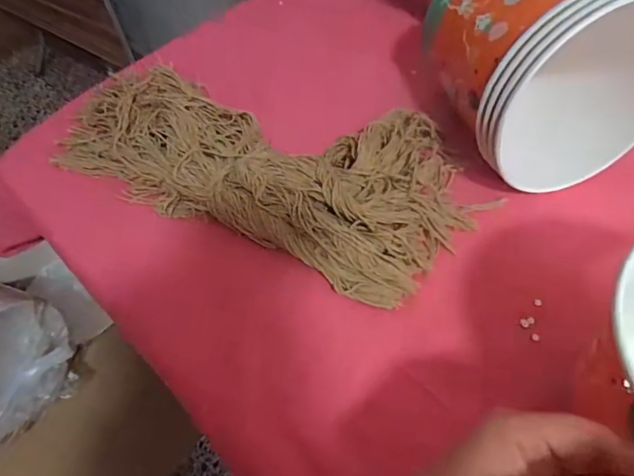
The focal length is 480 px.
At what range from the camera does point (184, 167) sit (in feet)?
1.376

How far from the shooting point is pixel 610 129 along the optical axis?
0.431 metres

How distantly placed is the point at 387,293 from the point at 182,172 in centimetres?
20.3

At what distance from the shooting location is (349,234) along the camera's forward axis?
371 millimetres

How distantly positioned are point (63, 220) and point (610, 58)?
0.490 metres

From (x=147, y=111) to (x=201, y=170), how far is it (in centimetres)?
9.8

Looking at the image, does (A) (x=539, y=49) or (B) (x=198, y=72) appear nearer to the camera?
(A) (x=539, y=49)

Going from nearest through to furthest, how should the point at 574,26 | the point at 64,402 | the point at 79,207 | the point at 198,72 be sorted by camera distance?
the point at 574,26, the point at 79,207, the point at 198,72, the point at 64,402

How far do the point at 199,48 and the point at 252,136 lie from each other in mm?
252

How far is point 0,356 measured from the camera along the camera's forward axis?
22.23 inches

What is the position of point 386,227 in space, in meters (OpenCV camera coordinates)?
(0.056, -0.009, 0.386)

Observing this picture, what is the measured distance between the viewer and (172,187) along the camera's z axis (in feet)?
1.394

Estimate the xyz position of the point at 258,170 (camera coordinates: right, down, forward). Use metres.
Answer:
(-0.049, -0.057, 0.406)

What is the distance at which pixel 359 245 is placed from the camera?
1.201ft

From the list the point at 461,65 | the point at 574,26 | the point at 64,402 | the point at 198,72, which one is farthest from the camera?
the point at 64,402

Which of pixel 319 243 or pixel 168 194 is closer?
pixel 319 243

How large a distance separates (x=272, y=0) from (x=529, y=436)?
25.08 inches

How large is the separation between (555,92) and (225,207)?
0.323 metres

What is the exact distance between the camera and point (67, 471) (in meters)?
0.783

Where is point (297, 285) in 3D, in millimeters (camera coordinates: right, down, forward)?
(-15, 36, 378)

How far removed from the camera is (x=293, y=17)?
0.678 meters

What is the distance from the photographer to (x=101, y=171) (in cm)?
45.8

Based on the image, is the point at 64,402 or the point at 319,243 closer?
the point at 319,243
